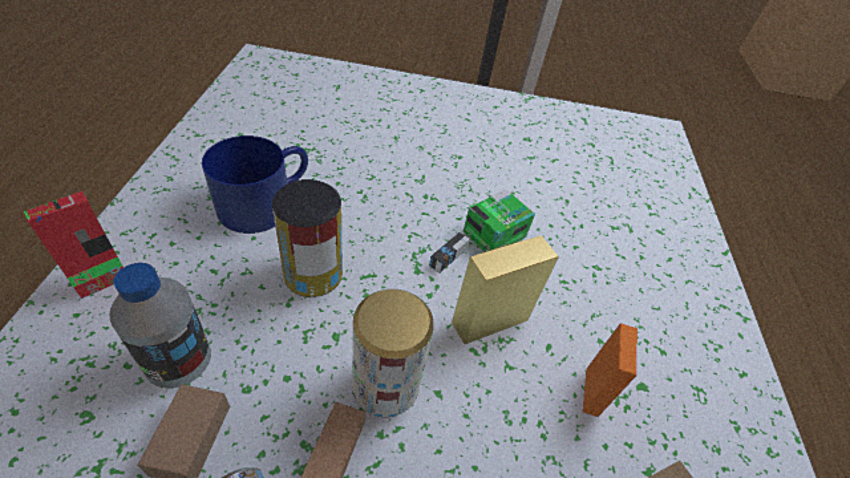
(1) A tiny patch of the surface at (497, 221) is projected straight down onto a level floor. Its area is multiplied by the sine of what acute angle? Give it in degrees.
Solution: 89
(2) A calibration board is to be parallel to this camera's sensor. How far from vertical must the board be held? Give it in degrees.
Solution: 47
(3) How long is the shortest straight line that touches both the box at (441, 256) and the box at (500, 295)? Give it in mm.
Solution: 66
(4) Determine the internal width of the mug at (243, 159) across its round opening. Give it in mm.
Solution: 88
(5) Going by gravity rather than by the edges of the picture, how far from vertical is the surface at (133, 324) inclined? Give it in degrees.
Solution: 34
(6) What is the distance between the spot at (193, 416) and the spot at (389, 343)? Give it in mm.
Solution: 186
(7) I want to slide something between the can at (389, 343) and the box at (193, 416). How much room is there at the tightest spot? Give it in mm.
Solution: 112
